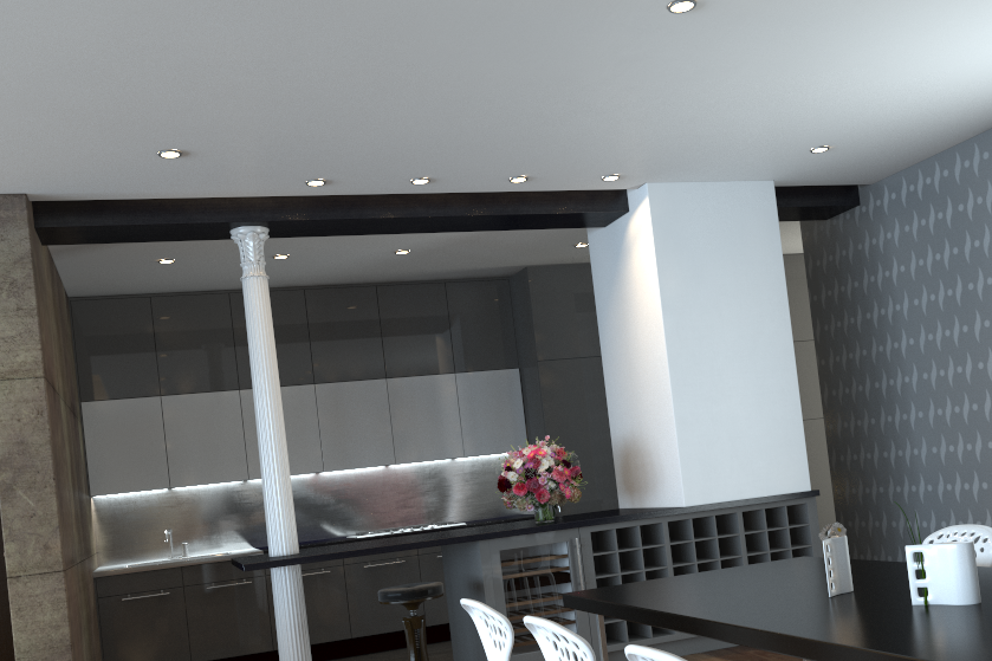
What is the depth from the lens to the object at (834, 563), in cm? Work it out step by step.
Opposite edges: (831, 523), (841, 593)
Actual span parallel to the image plane ≈ 23.8 cm
Apparent span = √((841 − 831)² + (593 − 523)²) = 71 px
Focal length ≈ 1050 px
Depth = focal length × actual span ÷ apparent span = 1050 × 23.8 ÷ 71 = 352.0 cm
